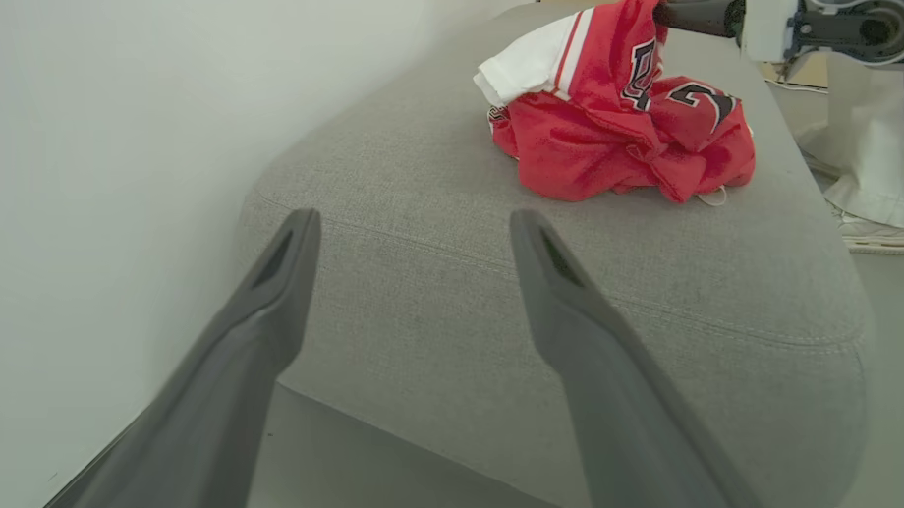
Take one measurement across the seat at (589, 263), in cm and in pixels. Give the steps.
Actual size: about 49.3 cm
Endpoints: (251, 191), (869, 323)
Apparent size = sqrt((869 - 251)^2 + (323 - 191)^2) = 632 px
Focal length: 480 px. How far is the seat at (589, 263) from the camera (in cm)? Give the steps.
Distance = focal length * actual size / apparent size = 480 * 49.3 / 632 = 37.4 cm
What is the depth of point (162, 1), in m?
0.456
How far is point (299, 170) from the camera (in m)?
0.456
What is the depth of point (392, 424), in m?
0.428
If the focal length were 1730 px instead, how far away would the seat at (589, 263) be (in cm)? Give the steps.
Distance = focal length * actual size / apparent size = 1730 * 49.3 / 632 = 135.0 cm
